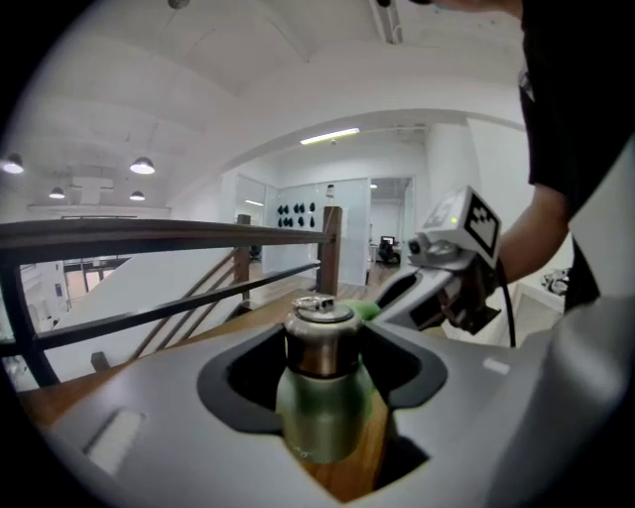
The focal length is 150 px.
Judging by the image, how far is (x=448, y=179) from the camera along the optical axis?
1.403 meters

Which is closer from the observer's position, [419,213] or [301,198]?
[419,213]

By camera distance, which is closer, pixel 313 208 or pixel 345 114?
pixel 345 114

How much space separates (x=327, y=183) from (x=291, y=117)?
2.050 m

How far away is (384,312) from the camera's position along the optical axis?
5.27 inches

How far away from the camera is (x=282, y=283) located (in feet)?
10.443

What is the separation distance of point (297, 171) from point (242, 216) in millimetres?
2442

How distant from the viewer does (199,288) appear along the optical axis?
4.884 ft

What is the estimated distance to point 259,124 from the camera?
1589 mm

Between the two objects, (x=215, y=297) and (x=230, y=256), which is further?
(x=230, y=256)

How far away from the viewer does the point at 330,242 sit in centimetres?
135.1

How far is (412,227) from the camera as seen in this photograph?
2707 mm

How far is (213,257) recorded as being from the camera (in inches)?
66.12

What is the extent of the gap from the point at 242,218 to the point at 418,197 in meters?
3.110

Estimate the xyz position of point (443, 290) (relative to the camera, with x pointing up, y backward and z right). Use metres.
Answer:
(-0.035, -0.115, 0.113)

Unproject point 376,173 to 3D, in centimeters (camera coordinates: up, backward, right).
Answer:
(169.0, -285.9, 116.9)

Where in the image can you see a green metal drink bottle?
(319,397)

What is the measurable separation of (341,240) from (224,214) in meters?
2.549
